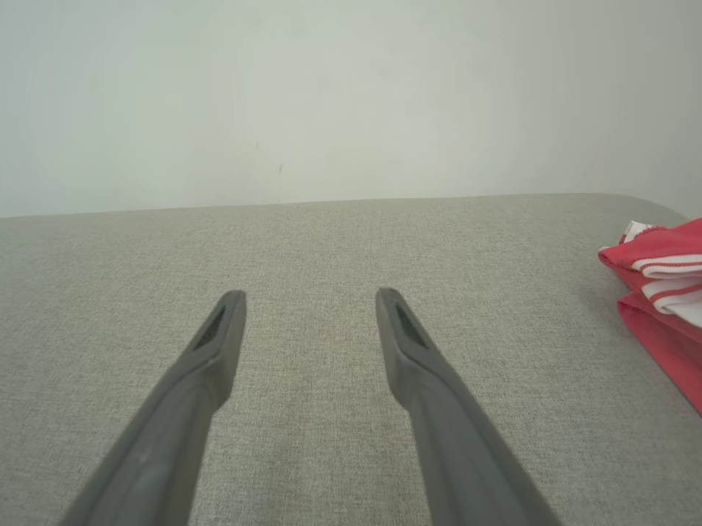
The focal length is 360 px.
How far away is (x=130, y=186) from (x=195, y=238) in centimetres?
37.2

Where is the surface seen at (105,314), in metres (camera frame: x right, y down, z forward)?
(-0.178, 0.037, 0.242)

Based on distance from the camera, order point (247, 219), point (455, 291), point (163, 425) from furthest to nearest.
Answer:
point (247, 219)
point (455, 291)
point (163, 425)

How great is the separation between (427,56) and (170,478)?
584 mm

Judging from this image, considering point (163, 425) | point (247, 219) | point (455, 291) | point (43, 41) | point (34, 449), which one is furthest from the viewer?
point (43, 41)

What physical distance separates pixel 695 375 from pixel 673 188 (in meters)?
0.564

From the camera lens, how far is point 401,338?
97 mm

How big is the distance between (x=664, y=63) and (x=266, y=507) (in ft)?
2.340

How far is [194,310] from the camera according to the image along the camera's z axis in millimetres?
245

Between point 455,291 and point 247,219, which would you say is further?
point 247,219

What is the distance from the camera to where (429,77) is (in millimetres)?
535

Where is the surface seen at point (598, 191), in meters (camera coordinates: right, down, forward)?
(0.399, -0.116, 0.611)

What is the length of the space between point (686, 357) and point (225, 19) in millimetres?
607

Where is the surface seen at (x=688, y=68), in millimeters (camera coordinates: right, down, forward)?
(469, -271, 526)

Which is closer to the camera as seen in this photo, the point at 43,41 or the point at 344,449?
the point at 344,449

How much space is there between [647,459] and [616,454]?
0.013 meters

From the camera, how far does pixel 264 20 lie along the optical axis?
50.0cm

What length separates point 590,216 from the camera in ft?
1.252

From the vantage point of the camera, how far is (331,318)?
0.238 metres

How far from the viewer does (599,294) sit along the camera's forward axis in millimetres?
261

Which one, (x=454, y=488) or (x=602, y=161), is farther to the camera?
(x=602, y=161)

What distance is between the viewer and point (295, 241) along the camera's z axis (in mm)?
332

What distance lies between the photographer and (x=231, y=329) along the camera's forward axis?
0.093m
